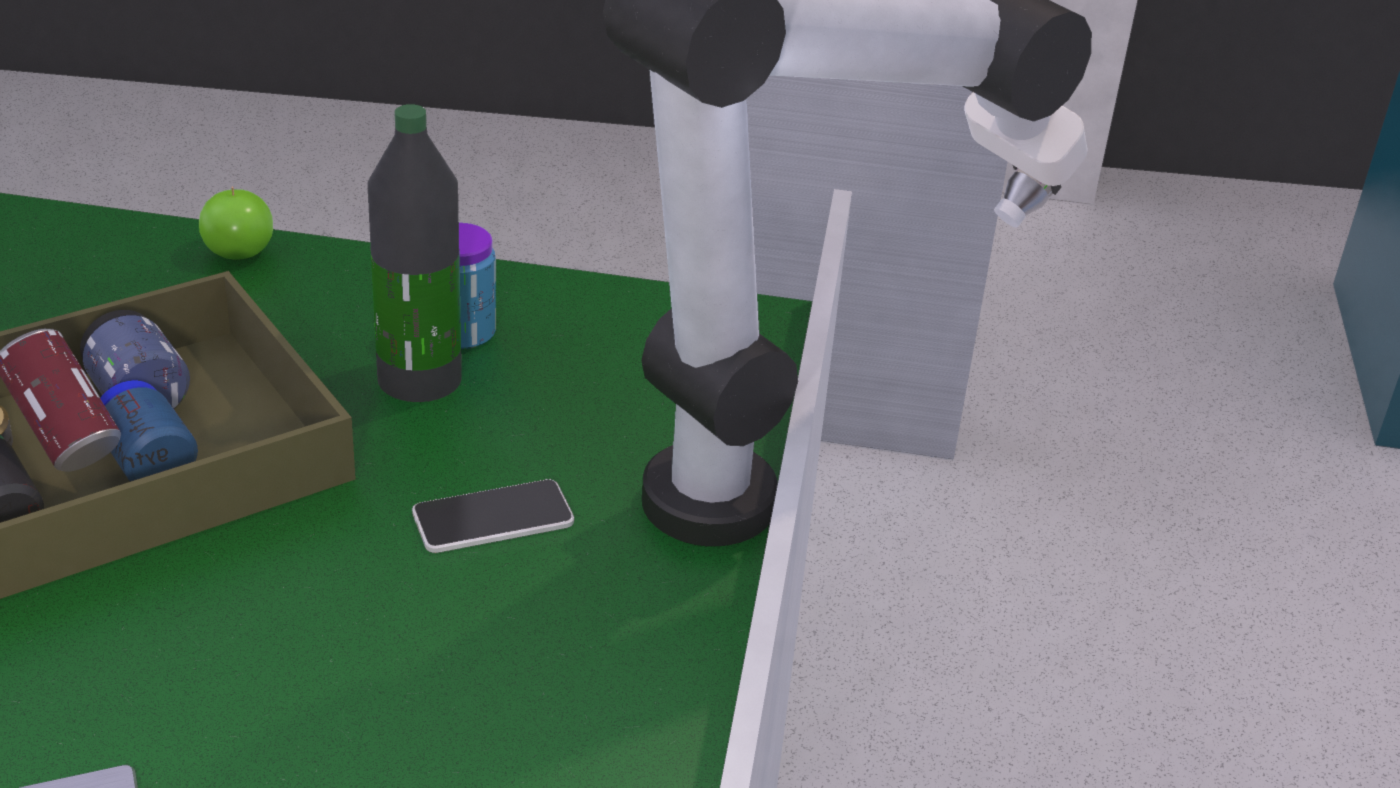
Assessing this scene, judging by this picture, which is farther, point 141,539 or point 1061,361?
point 1061,361

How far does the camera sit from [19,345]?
1653mm

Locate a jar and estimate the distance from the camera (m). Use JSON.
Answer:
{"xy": [147, 431], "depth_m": 1.678}

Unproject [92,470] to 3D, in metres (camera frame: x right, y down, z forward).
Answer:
(-0.586, 0.074, 1.736)

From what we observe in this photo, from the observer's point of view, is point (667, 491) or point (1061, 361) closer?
point (667, 491)

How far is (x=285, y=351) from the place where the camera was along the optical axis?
1.80 meters

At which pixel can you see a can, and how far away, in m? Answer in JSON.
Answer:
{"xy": [57, 400], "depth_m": 1.643}

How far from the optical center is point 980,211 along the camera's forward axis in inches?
114.18

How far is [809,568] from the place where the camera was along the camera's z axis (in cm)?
292.9

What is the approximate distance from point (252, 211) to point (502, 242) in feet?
5.51

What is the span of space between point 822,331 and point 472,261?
38.7cm

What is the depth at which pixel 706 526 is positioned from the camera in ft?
5.53

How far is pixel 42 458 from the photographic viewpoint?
1747 millimetres

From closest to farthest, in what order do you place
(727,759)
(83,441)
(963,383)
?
(727,759), (83,441), (963,383)

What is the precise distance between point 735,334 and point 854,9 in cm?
30.7

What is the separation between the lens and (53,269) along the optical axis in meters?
2.03

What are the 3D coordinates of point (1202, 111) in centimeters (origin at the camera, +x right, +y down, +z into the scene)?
(112.8, -63.4, 403.9)

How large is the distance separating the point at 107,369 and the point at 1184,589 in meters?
1.84

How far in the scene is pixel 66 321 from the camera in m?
1.82
